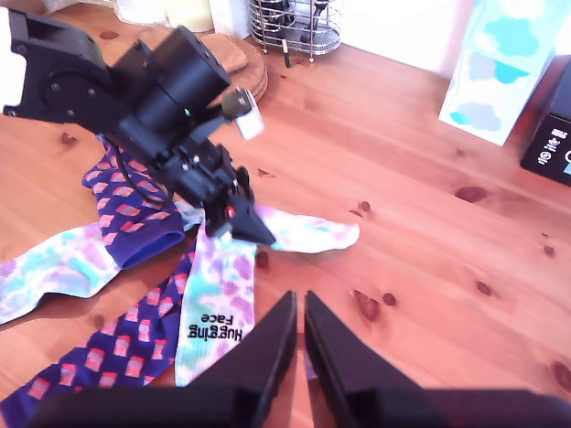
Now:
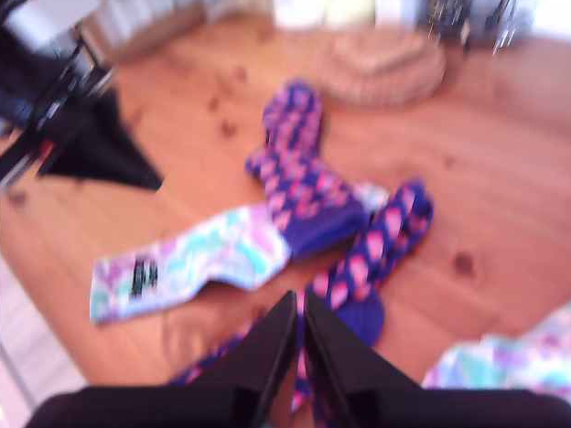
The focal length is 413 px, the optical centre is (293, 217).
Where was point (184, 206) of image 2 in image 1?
[23, 222]
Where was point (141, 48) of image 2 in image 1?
out of view
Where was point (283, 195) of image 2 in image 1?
[111, 214]
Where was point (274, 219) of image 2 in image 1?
[103, 237]
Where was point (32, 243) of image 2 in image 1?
out of view
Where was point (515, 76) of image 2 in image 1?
[323, 90]
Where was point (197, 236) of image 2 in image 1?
[34, 256]
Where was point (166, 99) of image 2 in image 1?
hidden
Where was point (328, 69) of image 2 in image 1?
hidden
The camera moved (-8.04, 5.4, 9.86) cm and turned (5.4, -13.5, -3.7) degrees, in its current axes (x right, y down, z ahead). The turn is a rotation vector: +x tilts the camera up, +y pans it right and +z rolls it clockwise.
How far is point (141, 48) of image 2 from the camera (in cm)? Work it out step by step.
In image 1: out of view, so can't triangulate
Depth by eye ~ 80.0 cm
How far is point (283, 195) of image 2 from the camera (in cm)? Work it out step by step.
In image 1: (111, 214)
Lens distortion: small
Corrected for the turn = (111, 214) rotated by (-5.4, 13.5, 3.7) degrees = (217, 244)
Shift in x = 217 - 283 = -66 px
Pixels from centre = 217 - 293 = -76 px
Depth = (focal length * move right - pixels from centre * move ahead) / shift = (413 * (-8.04) - (-76) * 9.86) / (-66) = (-3320.52 - (-749.36)) / (-66) = -2571.16 / (-66) = 39.0 cm
